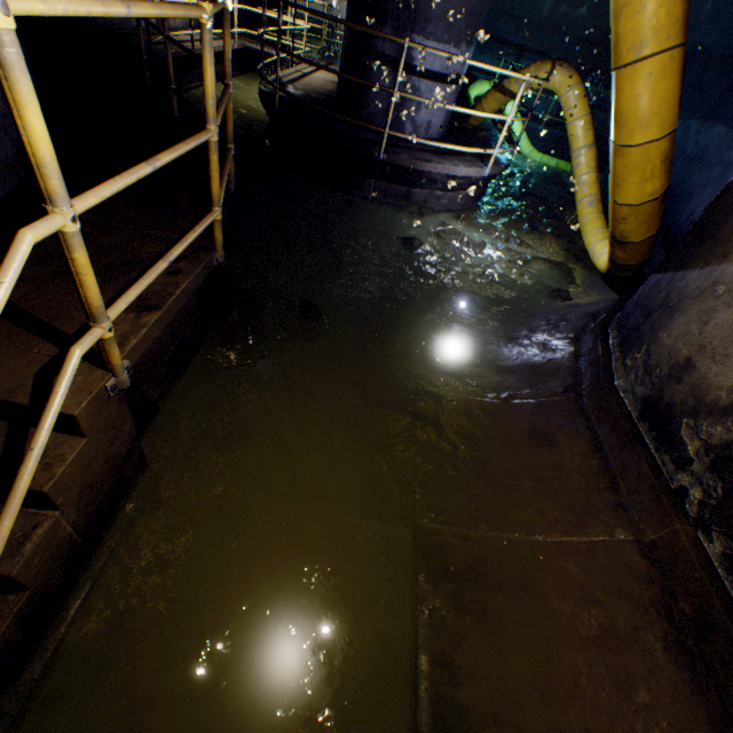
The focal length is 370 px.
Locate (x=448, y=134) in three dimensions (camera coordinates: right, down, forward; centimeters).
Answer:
(164, -465, 735)

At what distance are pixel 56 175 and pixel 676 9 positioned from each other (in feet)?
11.8

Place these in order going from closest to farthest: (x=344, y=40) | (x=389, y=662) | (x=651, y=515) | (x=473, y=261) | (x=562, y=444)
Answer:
(x=389, y=662) → (x=651, y=515) → (x=562, y=444) → (x=473, y=261) → (x=344, y=40)

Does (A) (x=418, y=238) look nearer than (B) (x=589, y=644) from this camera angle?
No

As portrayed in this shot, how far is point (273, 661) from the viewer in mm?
1839

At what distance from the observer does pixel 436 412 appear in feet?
10.2

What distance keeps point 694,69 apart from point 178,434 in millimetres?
11309

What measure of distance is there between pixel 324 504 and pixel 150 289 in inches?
67.4

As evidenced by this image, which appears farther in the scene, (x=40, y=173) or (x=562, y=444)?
(x=562, y=444)

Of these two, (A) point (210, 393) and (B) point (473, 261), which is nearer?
(A) point (210, 393)

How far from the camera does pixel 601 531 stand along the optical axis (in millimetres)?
2324

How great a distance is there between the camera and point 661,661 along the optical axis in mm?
1838

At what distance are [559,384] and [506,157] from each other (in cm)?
569

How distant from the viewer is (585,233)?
21.0ft

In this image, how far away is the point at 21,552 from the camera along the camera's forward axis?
139 centimetres

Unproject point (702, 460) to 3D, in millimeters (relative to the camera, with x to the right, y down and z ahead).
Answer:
(1969, 553, 2146)

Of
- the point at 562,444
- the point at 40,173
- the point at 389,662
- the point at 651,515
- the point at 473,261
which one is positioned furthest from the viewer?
the point at 473,261

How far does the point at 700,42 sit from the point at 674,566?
1041cm

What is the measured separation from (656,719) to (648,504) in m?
1.07

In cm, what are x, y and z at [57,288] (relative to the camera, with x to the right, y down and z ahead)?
(-164, -42, 195)

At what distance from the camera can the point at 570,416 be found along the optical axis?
9.77 feet

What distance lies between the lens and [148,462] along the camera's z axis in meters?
2.22

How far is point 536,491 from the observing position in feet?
8.55
